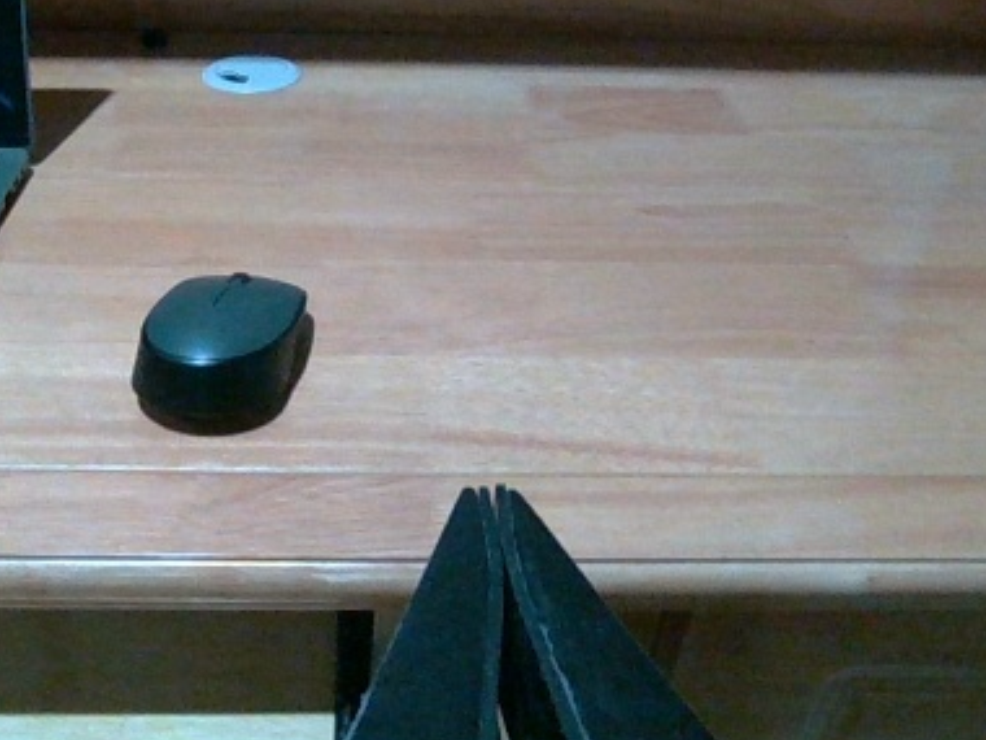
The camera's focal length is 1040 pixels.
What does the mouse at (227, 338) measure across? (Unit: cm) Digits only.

6.5

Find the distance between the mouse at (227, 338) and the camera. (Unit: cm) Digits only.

38.3

